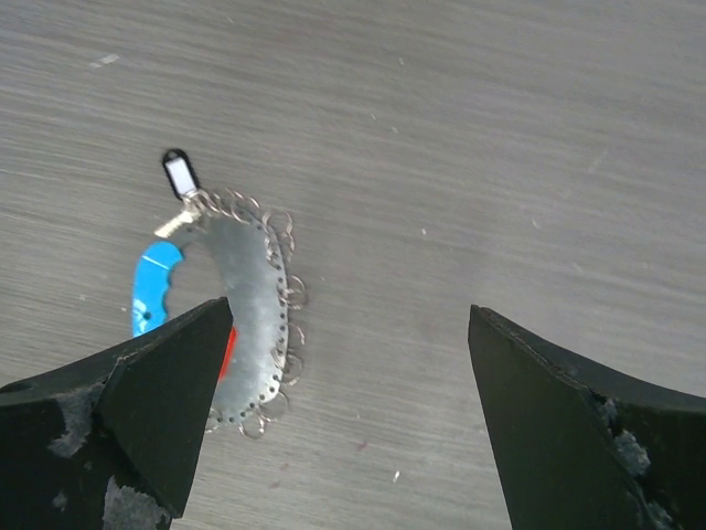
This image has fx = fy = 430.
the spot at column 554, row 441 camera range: 87 millimeters.
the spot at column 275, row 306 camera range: 342 millimeters.
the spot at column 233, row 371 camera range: 336 millimeters.
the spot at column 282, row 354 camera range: 337 millimeters.
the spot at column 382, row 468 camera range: 331 millimeters.
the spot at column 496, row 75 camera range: 377 millimeters.
